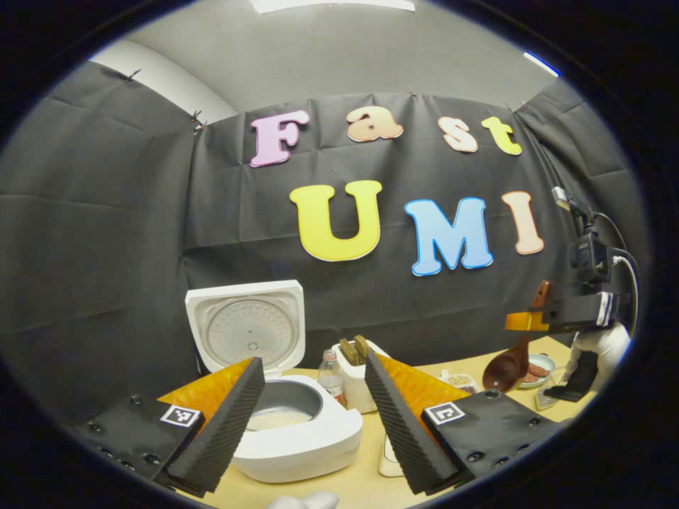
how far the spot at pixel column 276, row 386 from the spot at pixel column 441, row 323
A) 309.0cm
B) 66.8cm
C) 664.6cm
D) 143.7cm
B
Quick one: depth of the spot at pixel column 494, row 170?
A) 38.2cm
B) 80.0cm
B
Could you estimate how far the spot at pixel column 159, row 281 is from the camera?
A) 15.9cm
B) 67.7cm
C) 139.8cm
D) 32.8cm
B
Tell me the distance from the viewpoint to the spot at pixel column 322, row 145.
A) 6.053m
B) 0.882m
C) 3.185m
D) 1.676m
B
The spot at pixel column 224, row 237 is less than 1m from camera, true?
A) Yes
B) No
A
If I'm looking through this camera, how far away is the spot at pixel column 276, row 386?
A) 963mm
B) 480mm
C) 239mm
B
